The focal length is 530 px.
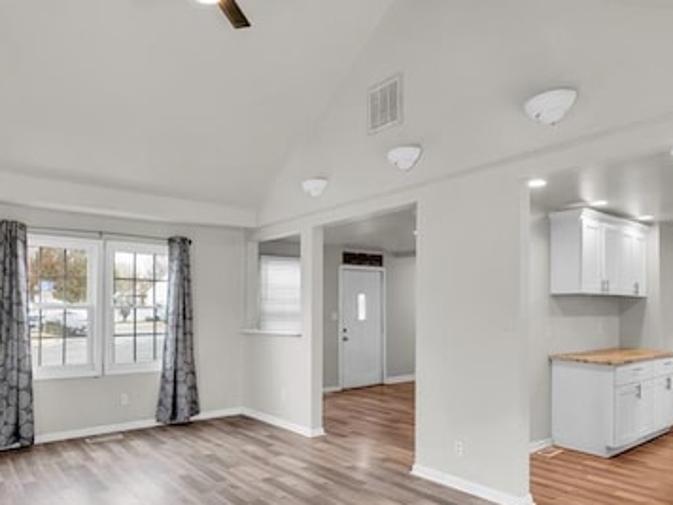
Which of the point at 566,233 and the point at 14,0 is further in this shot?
the point at 566,233

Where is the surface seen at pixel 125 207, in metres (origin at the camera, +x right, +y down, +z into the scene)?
(-2.13, -0.45, 5.61)

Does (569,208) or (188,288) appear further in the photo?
(188,288)

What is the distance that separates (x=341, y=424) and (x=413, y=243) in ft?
10.9

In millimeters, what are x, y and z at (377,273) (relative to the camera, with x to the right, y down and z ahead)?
(714, 374, 9085)

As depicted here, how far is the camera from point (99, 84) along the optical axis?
438 centimetres

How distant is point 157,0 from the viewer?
3.82 metres

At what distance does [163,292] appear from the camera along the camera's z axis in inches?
243

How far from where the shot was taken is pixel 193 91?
184 inches

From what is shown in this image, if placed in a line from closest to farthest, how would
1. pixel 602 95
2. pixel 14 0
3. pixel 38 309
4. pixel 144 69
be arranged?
pixel 602 95 → pixel 14 0 → pixel 144 69 → pixel 38 309

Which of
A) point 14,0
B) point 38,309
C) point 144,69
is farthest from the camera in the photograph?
point 38,309

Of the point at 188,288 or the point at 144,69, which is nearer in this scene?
the point at 144,69

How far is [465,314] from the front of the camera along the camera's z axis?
3773 millimetres

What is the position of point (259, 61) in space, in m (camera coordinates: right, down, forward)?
(-0.62, -1.56, 4.53)

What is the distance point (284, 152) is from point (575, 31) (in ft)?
10.5

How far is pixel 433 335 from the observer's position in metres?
4.00

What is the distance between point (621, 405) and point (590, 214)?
69.1 inches

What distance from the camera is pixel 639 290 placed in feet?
18.1

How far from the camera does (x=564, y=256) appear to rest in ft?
16.1

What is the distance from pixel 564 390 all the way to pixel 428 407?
5.27 ft

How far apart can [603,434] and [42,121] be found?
214 inches

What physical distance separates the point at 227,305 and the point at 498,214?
391 centimetres

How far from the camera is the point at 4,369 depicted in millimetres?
5006
